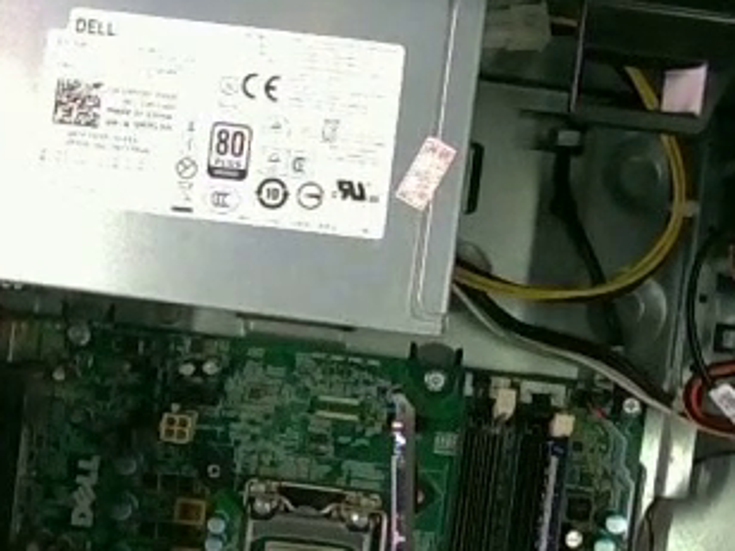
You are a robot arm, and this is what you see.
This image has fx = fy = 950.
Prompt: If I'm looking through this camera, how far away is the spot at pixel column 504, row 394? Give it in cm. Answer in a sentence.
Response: The estimated depth of the spot at pixel column 504, row 394 from the camera is 33.3 cm.

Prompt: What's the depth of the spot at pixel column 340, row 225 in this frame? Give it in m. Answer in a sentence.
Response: Looking through the camera, the spot at pixel column 340, row 225 is about 0.207 m away.

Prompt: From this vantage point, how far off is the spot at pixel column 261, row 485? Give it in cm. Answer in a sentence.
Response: The estimated depth of the spot at pixel column 261, row 485 from the camera is 33.8 cm.

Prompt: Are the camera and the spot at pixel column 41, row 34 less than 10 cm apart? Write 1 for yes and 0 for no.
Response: 0

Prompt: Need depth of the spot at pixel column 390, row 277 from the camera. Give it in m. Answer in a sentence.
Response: The range from the camera to the spot at pixel column 390, row 277 is 0.207 m.

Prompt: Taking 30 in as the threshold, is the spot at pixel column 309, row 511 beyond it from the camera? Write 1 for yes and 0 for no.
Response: 0

